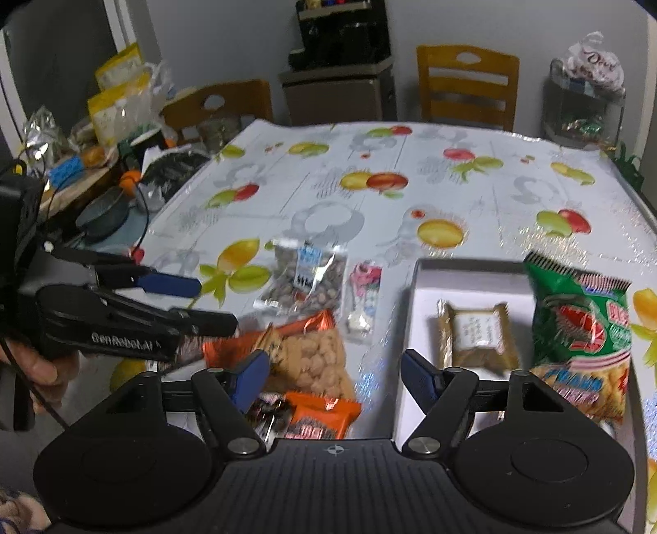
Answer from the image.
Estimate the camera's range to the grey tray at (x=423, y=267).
26.9 cm

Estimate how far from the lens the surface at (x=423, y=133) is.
55.1 cm

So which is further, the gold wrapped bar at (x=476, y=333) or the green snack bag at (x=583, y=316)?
the gold wrapped bar

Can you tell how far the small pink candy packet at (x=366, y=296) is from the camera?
28.9 cm

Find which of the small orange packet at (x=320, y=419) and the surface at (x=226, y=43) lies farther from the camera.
the surface at (x=226, y=43)

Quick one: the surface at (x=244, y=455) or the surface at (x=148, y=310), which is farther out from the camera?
the surface at (x=148, y=310)

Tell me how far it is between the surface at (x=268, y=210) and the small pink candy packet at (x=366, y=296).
22.4 cm

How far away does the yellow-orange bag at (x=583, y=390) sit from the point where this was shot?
13.9 cm

